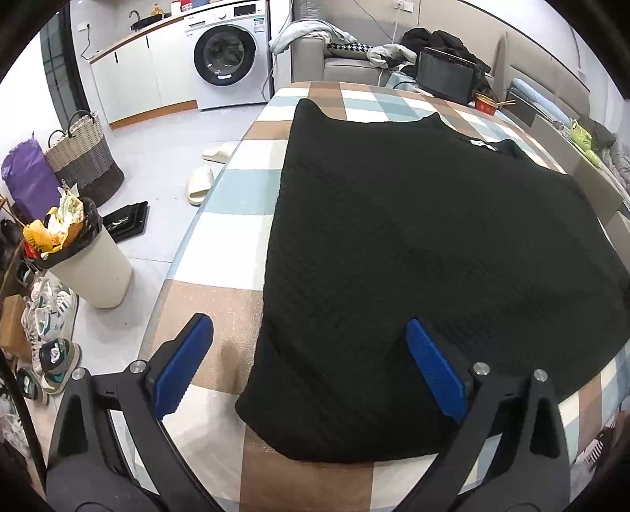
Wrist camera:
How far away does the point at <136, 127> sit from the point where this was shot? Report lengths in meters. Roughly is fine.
1.77 meters
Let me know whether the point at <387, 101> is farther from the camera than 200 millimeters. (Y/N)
Y
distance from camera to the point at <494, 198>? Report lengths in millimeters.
198 millimeters
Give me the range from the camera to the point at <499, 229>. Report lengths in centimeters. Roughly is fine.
17 centimeters
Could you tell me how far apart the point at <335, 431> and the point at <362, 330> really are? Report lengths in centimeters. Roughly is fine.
6 centimeters
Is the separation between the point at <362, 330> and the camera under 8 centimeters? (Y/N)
N
